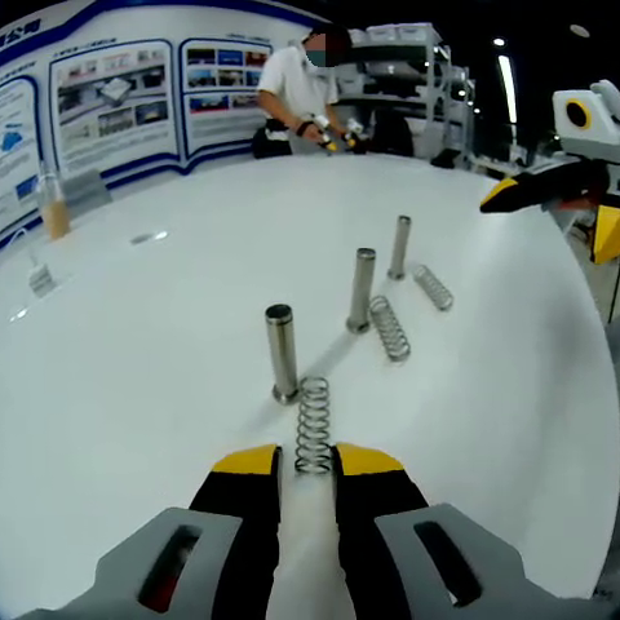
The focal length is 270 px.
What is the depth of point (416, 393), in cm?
14.5
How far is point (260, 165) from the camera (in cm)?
89.7
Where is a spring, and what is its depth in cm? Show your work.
Position in the image: (313, 415)
Edge pixels: (297, 425), (330, 425)
Apparent size = 330 - 297 = 33 px
Real size ~ 1.6 cm
Distance from the camera = focal length * real size / apparent size = 270 * 1.6 / 33 = 13.1 cm
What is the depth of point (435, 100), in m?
1.422
